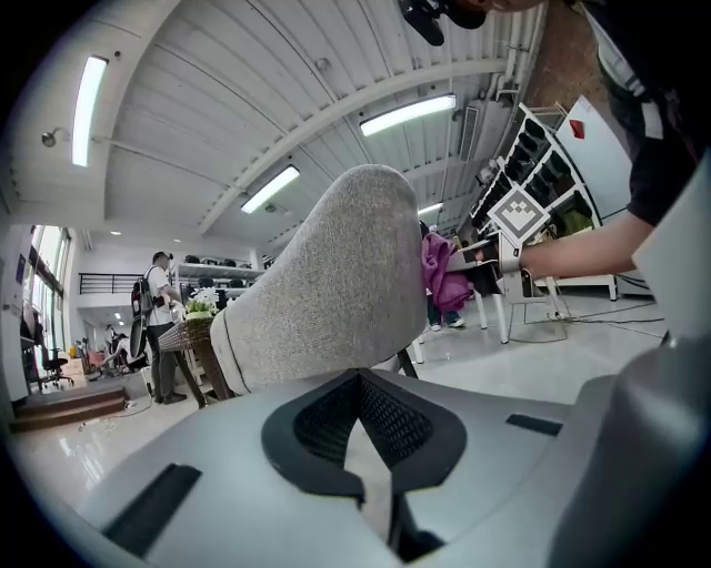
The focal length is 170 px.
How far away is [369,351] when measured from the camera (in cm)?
18.7

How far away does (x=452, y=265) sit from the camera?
0.850 ft

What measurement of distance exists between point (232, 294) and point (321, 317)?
11.881 ft

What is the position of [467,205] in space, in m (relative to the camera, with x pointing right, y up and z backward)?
(3.781, 2.712, -4.816)

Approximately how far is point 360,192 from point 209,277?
12.709 ft

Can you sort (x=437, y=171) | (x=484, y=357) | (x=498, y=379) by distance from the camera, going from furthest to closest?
(x=437, y=171), (x=484, y=357), (x=498, y=379)

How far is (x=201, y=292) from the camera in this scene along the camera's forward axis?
1.991 feet

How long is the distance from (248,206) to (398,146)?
2.67 meters

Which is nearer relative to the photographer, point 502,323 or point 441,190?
point 502,323

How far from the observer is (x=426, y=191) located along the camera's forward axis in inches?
151.91

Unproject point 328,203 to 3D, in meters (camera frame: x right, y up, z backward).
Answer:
(-0.031, 0.092, -0.177)

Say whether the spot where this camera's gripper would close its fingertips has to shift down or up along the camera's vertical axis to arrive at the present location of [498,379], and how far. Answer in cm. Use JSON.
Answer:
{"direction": "down", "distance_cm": 47.6}

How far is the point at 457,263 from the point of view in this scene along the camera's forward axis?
0.825 ft

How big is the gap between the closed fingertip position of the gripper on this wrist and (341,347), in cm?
7.0

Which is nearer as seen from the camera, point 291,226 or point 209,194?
point 209,194

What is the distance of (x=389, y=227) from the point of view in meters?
0.21

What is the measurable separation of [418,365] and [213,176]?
3.55m

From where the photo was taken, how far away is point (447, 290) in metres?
0.28

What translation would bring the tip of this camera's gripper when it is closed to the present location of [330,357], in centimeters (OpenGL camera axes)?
(-3.5, -2.4, -5.9)

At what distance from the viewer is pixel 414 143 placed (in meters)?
2.29

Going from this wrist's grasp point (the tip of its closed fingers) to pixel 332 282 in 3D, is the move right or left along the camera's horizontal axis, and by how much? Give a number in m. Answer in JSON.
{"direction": "left", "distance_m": 0.033}

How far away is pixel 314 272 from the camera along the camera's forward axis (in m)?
0.17

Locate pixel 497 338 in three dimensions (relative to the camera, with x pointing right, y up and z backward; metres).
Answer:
(1.203, -0.461, -1.153)

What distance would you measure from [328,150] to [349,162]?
18.58 inches

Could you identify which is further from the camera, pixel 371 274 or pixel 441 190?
pixel 441 190

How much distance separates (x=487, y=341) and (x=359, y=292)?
1593 millimetres

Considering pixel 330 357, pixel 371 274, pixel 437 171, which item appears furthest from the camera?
pixel 437 171
